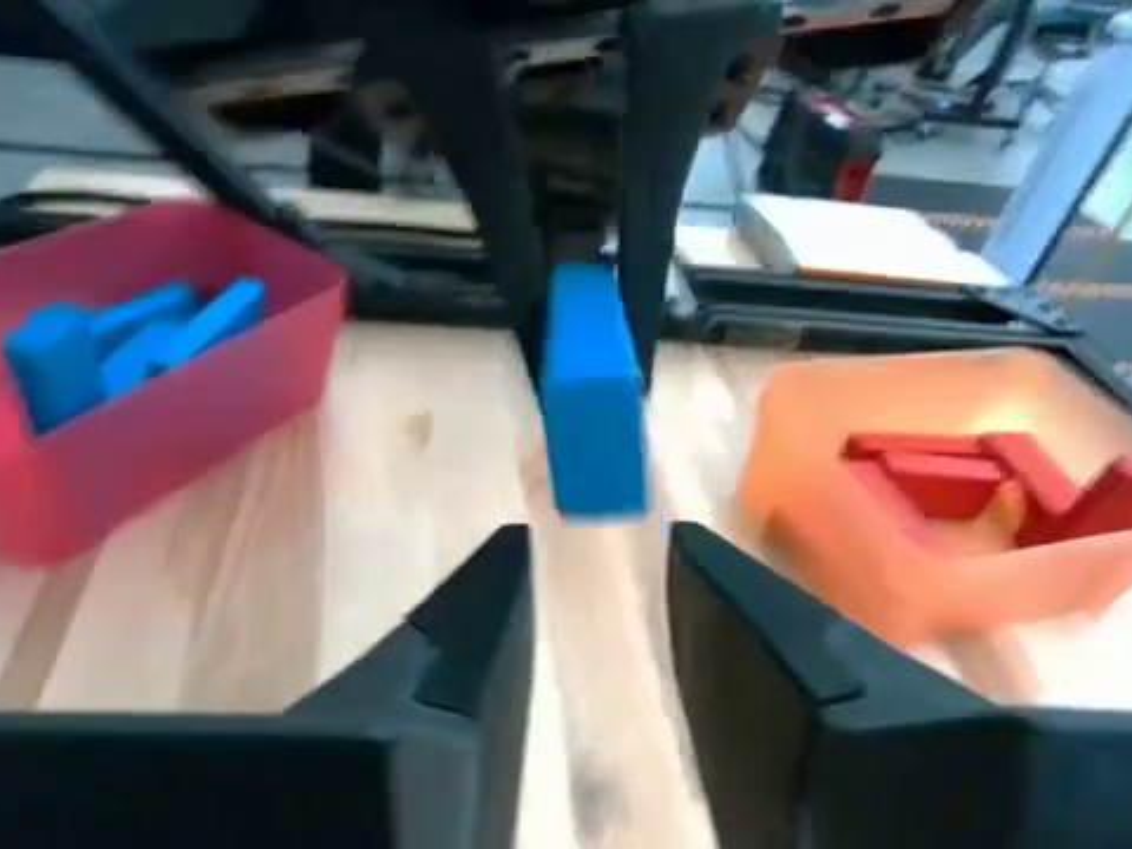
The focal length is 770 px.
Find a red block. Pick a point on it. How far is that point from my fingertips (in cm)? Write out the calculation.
Where the fingertips would meet: at (595, 560), depth ≈ 10.9 cm
Red block: at (946, 484), depth ≈ 38.1 cm
Forward = object depth - fingertip depth = 38.1 - 10.9 = 27.2 cm
Right of the fingertips ≈ 20.3 cm
Down from the fingertips ≈ 0.9 cm
Distance = √(forward² + right² + down²) = √(27.2² + 20.3² + 0.9²) = 34.0 cm
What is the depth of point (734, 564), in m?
0.089
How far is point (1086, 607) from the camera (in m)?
0.361
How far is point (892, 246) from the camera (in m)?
0.621
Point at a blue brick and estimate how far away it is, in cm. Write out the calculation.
Location: (590, 369)
Opposite edges: (541, 393), (642, 388)
Span in pixels = √((642 - 541)² + (393 - 388)²) = 101 px
True span ≈ 1.4 cm
Distance from the camera = focal length × true span / span in pixels = 770 × 1.4 / 101 = 10.7 cm
